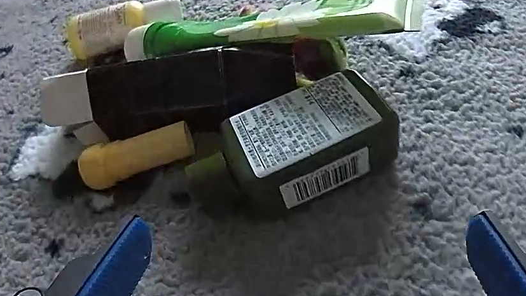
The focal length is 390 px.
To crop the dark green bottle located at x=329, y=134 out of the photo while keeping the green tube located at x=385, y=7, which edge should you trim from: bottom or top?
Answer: bottom
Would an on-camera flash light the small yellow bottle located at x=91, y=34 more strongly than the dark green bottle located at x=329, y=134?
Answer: no
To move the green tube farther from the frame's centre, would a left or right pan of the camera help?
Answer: left
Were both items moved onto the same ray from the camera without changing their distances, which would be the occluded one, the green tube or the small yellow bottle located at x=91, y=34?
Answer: the small yellow bottle
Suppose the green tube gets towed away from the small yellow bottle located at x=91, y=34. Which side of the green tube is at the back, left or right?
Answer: left
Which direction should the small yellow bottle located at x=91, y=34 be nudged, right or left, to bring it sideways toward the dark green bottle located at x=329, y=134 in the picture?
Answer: right
